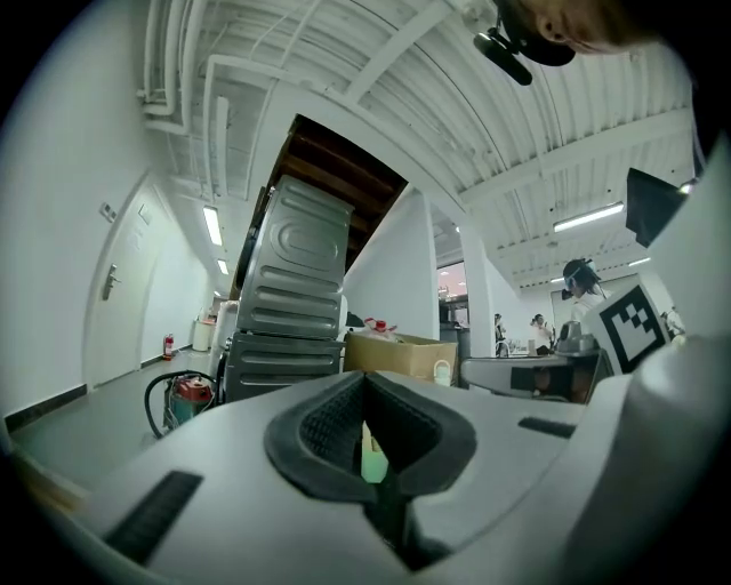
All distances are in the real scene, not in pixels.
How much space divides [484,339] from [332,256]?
1.87 m

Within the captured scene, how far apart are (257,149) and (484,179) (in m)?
2.44

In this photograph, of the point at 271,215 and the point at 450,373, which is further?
the point at 450,373

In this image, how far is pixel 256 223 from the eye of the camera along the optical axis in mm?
722

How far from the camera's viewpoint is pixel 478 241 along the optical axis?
1984 millimetres

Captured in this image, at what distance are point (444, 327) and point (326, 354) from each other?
1233 millimetres

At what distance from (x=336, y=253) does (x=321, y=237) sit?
0.382 ft

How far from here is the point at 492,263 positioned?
3.69 meters

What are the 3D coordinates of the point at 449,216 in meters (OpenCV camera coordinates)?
(1.088, -0.947, 1.997)

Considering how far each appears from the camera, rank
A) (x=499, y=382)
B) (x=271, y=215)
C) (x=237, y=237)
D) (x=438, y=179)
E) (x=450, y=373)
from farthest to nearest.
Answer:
(x=237, y=237) > (x=438, y=179) > (x=450, y=373) > (x=271, y=215) > (x=499, y=382)

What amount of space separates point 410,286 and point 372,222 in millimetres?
940

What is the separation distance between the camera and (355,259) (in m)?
2.37

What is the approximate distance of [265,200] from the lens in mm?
1361

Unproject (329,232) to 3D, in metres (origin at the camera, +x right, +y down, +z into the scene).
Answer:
(-0.194, -0.314, 0.907)

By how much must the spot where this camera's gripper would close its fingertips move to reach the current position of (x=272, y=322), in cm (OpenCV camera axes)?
(-39.7, 8.5, 55.7)

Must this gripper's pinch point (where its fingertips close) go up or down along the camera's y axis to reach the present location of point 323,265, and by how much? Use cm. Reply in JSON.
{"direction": "up", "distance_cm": 17.7}

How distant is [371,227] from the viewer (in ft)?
6.51

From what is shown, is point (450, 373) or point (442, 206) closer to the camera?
point (450, 373)

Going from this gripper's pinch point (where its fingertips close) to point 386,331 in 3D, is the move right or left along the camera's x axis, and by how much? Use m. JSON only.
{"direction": "right", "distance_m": 0.126}

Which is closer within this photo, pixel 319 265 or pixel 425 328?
pixel 319 265

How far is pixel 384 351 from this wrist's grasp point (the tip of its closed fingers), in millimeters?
826

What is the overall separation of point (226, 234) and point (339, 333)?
3.15 m

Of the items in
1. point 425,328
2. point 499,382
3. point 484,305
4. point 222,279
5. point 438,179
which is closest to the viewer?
point 499,382

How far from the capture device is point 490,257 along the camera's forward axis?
3.46m

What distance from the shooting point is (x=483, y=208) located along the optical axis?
6.971 ft

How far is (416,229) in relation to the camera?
5.439ft

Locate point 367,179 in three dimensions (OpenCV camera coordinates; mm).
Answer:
(22, -1121, 1582)
